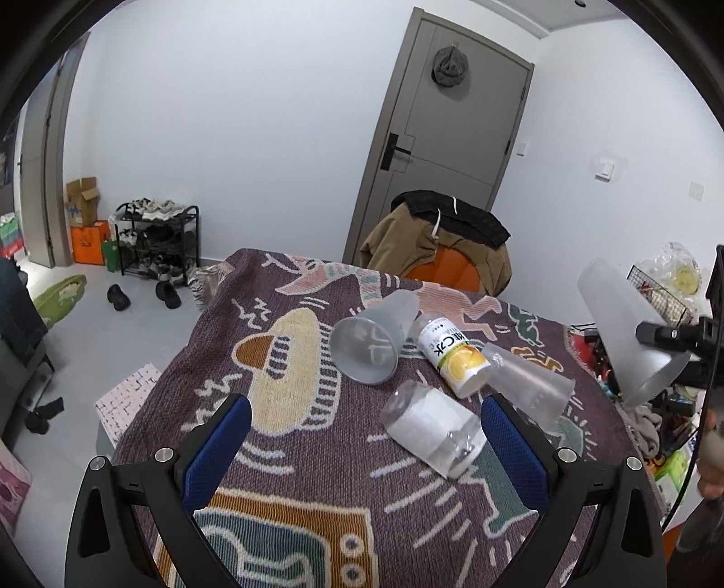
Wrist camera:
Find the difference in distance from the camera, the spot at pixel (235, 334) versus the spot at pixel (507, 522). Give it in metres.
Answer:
It's 0.137 m deeper.
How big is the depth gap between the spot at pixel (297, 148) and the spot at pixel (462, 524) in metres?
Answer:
Something like 1.187 m.
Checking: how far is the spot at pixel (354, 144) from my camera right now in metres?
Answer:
I'd say 1.408 m.
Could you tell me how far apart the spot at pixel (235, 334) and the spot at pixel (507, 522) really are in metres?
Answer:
approx 0.402 m
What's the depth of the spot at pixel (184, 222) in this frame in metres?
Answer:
1.397 m.
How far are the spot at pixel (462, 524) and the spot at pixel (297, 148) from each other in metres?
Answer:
It's about 1.740 m.
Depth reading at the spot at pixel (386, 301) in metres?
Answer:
Somewhere near 0.393 m.
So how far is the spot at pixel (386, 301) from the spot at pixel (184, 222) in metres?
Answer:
Estimated: 1.618 m.
